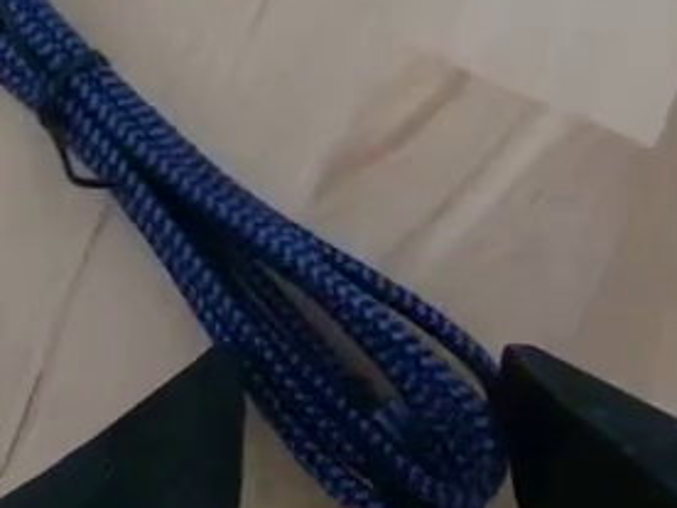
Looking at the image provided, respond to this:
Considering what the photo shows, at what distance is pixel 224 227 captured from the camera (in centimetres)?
10.9

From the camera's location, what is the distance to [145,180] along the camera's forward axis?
4.47 inches

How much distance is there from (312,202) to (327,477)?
4.2 centimetres

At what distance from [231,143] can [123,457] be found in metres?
0.068

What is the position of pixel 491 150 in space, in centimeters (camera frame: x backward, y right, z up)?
(-12.6, 2.4, 1.6)

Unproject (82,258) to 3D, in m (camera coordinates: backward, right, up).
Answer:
(-0.124, -0.041, -0.001)

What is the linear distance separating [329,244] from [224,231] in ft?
0.049

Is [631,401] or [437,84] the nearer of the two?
[631,401]

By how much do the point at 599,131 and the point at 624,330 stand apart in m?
0.031

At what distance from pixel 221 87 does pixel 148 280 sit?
0.034m

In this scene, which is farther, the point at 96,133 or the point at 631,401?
the point at 96,133

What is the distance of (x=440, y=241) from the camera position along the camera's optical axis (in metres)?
0.124

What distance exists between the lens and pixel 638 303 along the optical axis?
0.121 m

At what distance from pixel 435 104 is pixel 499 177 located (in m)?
0.016

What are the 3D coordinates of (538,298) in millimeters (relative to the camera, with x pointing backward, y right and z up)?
(-122, 30, -7)

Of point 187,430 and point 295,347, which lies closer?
point 187,430

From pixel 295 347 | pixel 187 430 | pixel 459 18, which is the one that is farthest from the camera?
pixel 459 18

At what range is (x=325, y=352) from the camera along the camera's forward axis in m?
0.112

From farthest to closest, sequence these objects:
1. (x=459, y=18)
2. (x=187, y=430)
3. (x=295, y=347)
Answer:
(x=459, y=18) → (x=295, y=347) → (x=187, y=430)

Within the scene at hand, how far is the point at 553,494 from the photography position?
0.090 meters

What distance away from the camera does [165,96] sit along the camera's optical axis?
12.9 centimetres

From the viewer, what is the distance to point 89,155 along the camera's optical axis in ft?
0.381

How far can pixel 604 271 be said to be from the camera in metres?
0.122
